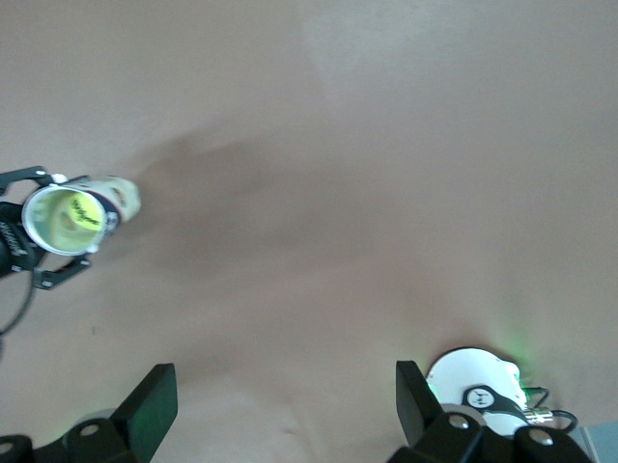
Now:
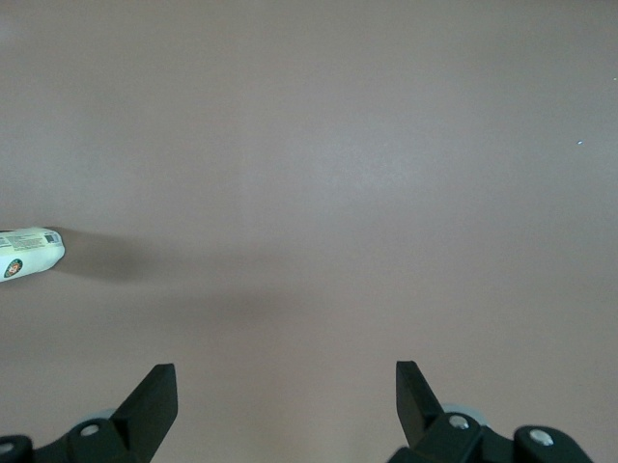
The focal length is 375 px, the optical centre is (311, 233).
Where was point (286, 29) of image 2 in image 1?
out of view
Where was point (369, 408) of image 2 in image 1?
[511, 238]
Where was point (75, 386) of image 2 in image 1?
[218, 296]
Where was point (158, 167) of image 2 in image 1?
[213, 50]
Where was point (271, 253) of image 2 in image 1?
[363, 104]
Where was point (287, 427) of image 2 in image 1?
[428, 280]
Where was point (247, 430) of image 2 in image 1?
[389, 293]
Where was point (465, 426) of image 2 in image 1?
on the gripper
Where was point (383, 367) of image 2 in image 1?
[518, 191]
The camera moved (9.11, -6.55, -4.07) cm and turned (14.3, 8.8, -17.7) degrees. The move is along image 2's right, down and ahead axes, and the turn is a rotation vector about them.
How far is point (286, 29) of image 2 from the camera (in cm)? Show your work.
Same point in image 1: out of view, so can't triangulate
Estimated depth ~ 60.6 cm
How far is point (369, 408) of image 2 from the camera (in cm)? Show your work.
Same point in image 1: (511, 238)
Lens distortion: small
With the camera's turn undone = (511, 238) rotated by (-14.3, -8.8, 17.7) degrees = (426, 381)
Parallax in x = 426 - 369 = 57 px
Pixels from centre = 426 - 311 = 115 px
Depth = (focal length * move right - pixels from centre * move ahead) / parallax = (375 * 9.11 - 115 * (-4.07)) / 57 = (3416.25 - (-468.05)) / 57 = 3884.3 / 57 = 68.1 cm
